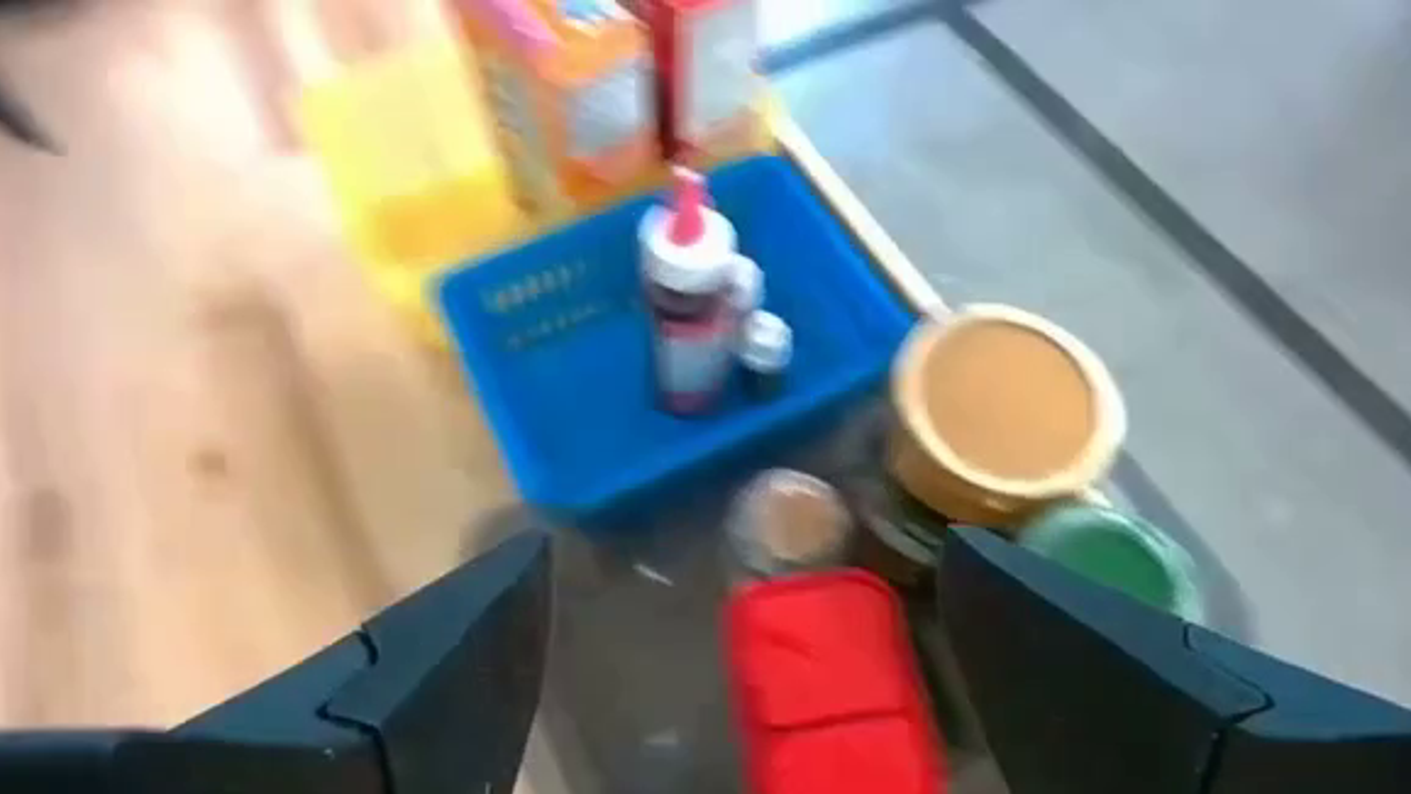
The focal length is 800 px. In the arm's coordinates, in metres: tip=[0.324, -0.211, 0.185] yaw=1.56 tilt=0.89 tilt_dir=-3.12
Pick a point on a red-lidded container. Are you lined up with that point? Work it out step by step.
Red-lidded container: at (843, 753)
Where the gripper would land, going straight down: (747, 726)
Offset right in the picture ≈ 0.024 m
Offset up in the picture ≈ -0.007 m
Picture right, in the arm's axes = (cos(yaw), sin(yaw)) = (cos(1.56), sin(1.56)) = (0.011, 1.000)
Picture up, in the arm's axes = (-sin(yaw), cos(yaw)) = (-1.000, 0.011)
Move = offset right * picture right + offset up * picture up = 0.024 * (0.011, 1.000) + (-0.007) * (-1.000, 0.011) = (0.007, 0.024) m
Goal = tip + move = (0.324, -0.211) + (0.007, 0.024) = (0.331, -0.187) m
Length of the move = sqrt(0.007^2 + 0.024^2) = 0.025 m
Lined up (within 0.02 m)? 0.025 >= 0.02, so no
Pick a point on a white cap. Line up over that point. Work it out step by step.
White cap: at (767, 331)
Where the gripper would land, going straight down: (747, 726)
Offset right in the picture ≈ 0.014 m
Offset up in the picture ≈ 0.151 m
Picture right, in the arm's axes = (cos(yaw), sin(yaw)) = (cos(1.56), sin(1.56)) = (0.011, 1.000)
Picture up, in the arm's axes = (-sin(yaw), cos(yaw)) = (-1.000, 0.011)
Move = offset right * picture right + offset up * picture up = 0.014 * (0.011, 1.000) + 0.151 * (-1.000, 0.011) = (-0.151, 0.016) m
Goal = tip + move = (0.324, -0.211) + (-0.151, 0.016) = (0.173, -0.195) m
Length of the move = sqrt((-0.151)^2 + 0.016^2) = 0.152 m
Lined up already (within 0.02 m)? 0.152 >= 0.02, so no
